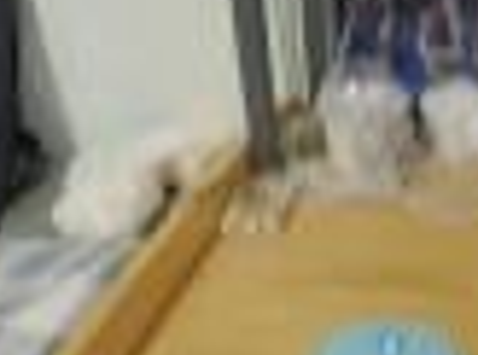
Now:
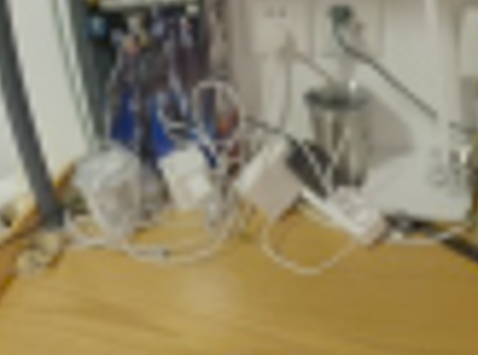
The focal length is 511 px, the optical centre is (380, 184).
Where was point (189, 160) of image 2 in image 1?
[465, 97]
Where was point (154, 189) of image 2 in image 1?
[410, 131]
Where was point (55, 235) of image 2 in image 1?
[280, 184]
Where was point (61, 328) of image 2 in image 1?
[330, 304]
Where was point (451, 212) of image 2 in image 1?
out of view
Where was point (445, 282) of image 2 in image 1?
out of view
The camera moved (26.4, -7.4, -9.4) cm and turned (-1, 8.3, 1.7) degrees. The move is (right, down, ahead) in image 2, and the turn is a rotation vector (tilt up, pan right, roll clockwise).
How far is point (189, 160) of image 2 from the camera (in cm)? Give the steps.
In image 1: (465, 97)
Lens distortion: too large to triangulate
Depth by eye ≈ 65.0 cm
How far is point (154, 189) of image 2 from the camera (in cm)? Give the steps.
In image 1: (410, 131)
Lens distortion: too large to triangulate
Depth by eye ≈ 66.6 cm
